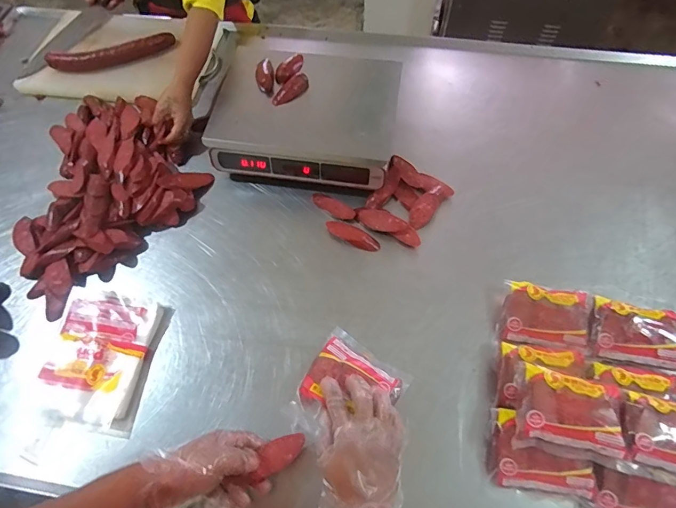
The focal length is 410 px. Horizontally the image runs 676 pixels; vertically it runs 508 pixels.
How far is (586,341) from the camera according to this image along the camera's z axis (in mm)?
636

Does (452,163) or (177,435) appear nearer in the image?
(177,435)

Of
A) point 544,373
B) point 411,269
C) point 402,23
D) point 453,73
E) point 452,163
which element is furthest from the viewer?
point 402,23

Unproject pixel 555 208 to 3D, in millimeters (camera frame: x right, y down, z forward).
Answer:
(419, -87, 780)

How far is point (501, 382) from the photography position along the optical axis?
2.030 feet

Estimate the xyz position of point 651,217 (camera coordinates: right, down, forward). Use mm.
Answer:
(593, -68, 766)

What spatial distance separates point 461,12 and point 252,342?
1.571 meters

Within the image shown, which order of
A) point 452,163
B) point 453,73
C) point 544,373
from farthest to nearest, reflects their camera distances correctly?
point 453,73 > point 452,163 > point 544,373

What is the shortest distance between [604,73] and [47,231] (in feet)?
4.125

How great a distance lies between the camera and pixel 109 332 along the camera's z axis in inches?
26.94

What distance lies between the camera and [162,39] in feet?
3.247

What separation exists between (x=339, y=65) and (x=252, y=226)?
1.176 feet

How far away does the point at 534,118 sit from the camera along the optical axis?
0.887 m

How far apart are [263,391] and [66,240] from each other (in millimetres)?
461

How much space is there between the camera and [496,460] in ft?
1.880

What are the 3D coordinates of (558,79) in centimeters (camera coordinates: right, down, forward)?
(51.5, -40.8, 94.7)

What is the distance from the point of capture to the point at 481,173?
839 millimetres

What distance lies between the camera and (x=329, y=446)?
0.542 m

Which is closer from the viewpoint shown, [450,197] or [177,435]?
[177,435]

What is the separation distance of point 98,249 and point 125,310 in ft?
0.407

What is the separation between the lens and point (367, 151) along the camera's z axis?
76.1cm

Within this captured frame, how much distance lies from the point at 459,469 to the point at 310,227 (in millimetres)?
475
